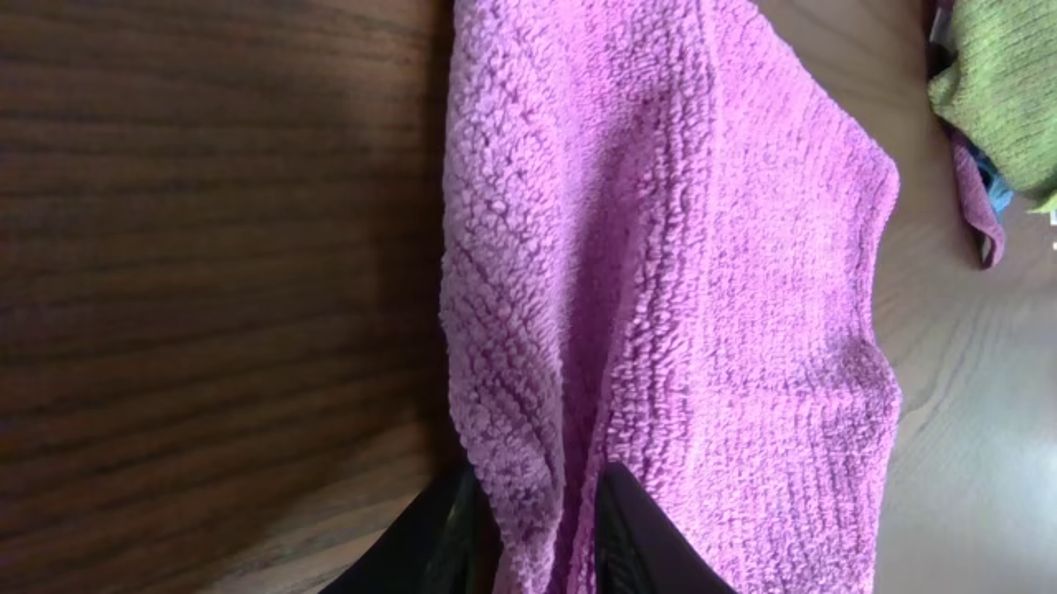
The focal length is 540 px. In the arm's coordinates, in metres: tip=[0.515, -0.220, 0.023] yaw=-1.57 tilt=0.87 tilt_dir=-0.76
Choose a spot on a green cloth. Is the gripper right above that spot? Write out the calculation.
Green cloth: at (993, 93)
Going straight down, the gripper lands at: (507, 480)
Gap right in the picture ~ 0.365 m
Gap up in the picture ~ 0.198 m
Picture right, in the arm's axes = (cos(yaw), sin(yaw)) = (cos(-1.57), sin(-1.57)) = (0.001, -1.000)
Picture up, in the arm's axes = (-sin(yaw), cos(yaw)) = (1.000, 0.001)
Move = gap right * picture right + gap up * picture up = 0.365 * (0.001, -1.000) + 0.198 * (1.000, 0.001) = (0.198, -0.365) m
Target = tip + move = (0.515, -0.220) + (0.198, -0.365) = (0.713, -0.585) m
Length of the move = sqrt(0.198**2 + (-0.365)**2) = 0.415 m
Lined up (within 0.02 m)? 0.415 >= 0.02, so no
